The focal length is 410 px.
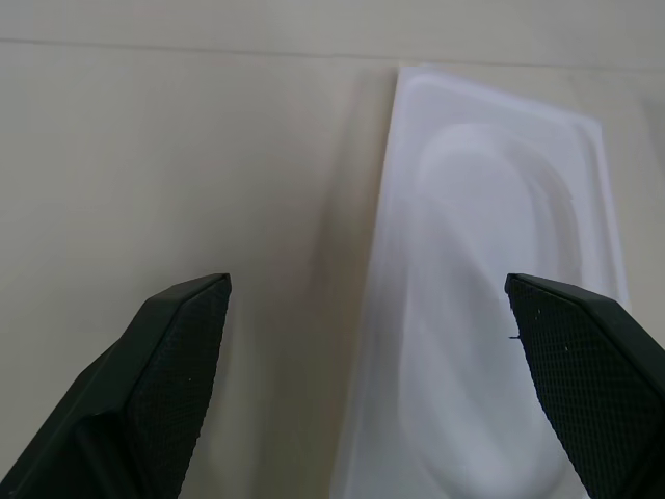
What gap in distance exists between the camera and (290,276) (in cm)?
11.7

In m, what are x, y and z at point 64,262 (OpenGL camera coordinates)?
(-0.067, -0.003, -0.102)

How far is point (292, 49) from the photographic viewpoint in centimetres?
15.3

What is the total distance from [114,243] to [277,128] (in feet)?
0.206

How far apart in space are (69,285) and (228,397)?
0.048 meters

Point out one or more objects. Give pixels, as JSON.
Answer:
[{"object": "flat white insert", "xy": [489, 313]}]

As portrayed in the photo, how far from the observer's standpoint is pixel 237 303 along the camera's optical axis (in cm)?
11.0

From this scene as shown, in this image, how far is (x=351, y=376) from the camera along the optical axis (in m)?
0.108

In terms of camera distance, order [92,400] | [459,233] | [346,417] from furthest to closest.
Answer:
[459,233], [346,417], [92,400]

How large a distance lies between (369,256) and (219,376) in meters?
0.055

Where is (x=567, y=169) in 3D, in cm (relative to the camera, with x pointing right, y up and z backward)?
(9.3, 3.2, -15.9)

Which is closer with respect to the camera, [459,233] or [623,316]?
[623,316]

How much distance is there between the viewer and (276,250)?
0.119 m

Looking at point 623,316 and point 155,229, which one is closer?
point 623,316

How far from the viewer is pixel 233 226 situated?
11.8cm

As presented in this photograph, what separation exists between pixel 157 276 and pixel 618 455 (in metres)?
0.104

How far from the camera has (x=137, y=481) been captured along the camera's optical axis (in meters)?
0.060

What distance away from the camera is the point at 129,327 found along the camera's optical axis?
6.7cm
